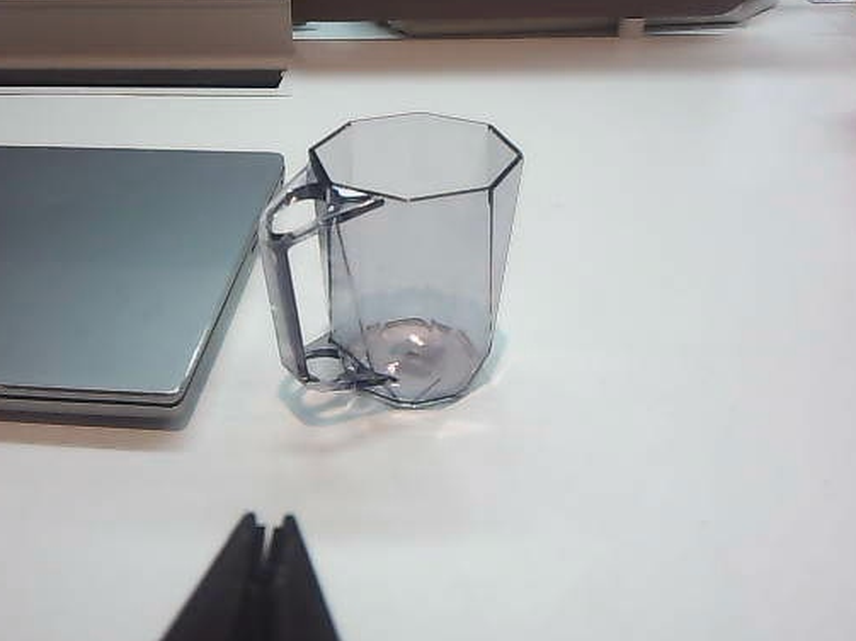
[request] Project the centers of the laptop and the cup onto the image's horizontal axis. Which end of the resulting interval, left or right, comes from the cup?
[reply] right
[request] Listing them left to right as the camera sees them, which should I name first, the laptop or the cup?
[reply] the laptop
